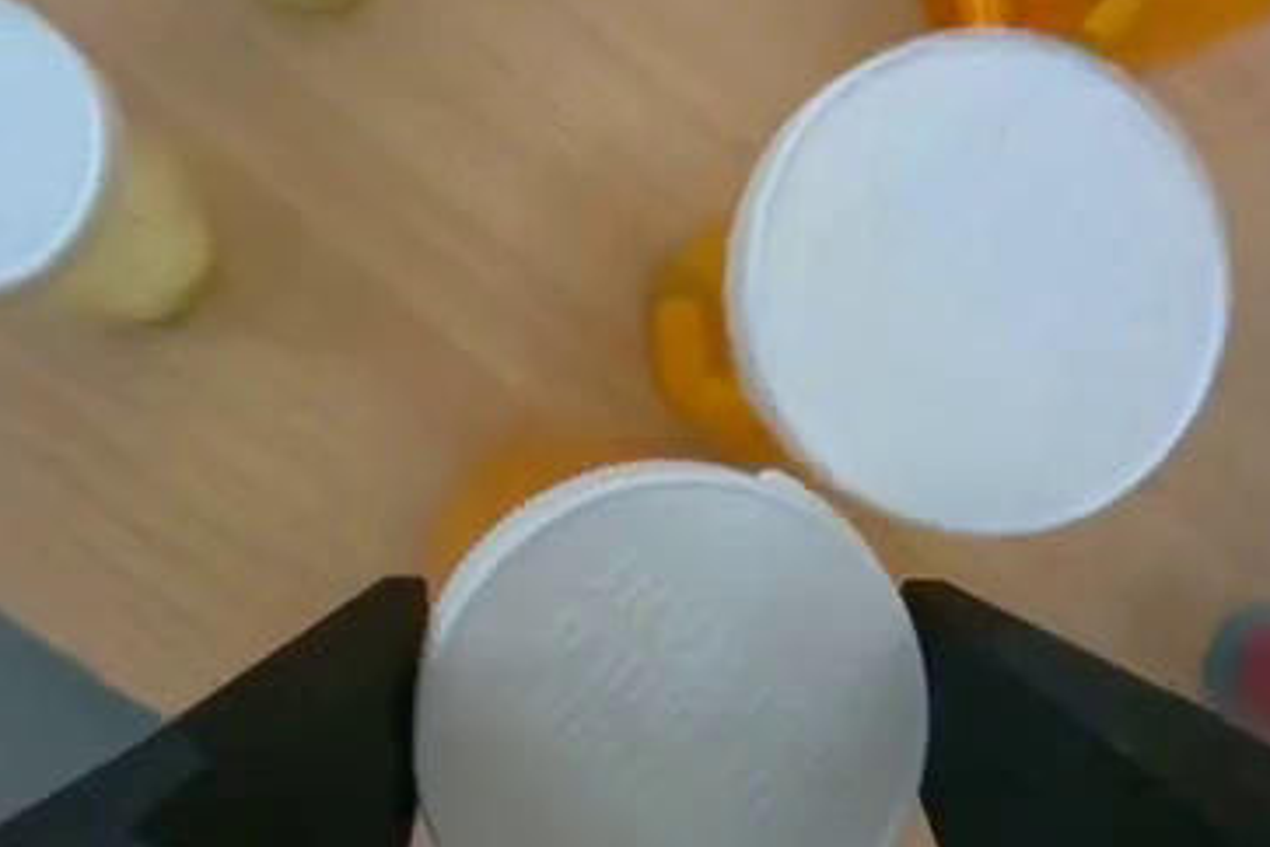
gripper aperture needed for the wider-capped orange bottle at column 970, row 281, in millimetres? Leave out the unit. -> 38
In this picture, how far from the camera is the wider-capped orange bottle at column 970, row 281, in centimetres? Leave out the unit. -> 8.1
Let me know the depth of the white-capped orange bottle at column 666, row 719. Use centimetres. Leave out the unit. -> 9.0
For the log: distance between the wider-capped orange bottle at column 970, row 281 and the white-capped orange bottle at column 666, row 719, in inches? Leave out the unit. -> 1.6
